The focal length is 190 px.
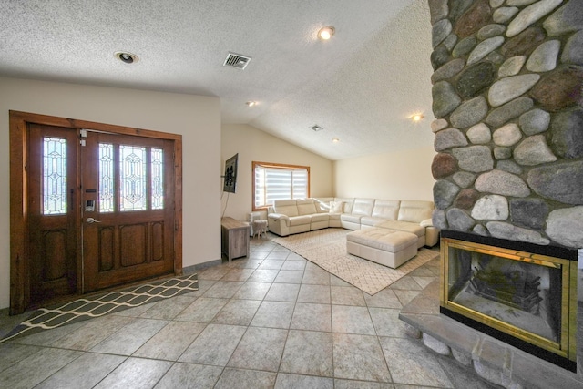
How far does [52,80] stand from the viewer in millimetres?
2092

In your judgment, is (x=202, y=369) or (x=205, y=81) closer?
(x=202, y=369)

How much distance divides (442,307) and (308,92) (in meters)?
3.41

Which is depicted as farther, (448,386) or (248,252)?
(248,252)

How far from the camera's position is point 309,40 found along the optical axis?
2.09 m

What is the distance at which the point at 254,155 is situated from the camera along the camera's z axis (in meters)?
5.44

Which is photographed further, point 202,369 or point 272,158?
point 272,158

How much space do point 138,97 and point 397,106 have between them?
397cm

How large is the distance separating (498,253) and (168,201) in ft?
11.6

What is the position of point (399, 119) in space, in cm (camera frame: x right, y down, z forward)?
(214, -148, 382)

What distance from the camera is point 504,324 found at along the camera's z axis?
4.26 feet

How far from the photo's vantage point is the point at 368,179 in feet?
20.0

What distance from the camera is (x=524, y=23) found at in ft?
3.87

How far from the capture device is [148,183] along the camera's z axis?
2654mm

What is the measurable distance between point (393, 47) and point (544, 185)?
2.17 metres

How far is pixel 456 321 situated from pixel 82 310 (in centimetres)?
351

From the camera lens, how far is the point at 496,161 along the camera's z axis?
1298 millimetres

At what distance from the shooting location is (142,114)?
2545 millimetres

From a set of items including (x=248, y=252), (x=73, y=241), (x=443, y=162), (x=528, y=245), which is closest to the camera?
(x=528, y=245)

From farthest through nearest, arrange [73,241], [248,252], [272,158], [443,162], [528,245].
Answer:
[272,158], [248,252], [73,241], [443,162], [528,245]

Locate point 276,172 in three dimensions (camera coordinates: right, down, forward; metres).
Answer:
(-0.47, -0.68, 6.04)

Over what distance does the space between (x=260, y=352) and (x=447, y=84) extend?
2.57 meters

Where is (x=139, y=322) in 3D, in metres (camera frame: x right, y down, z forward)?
(-1.45, 1.22, 1.84)
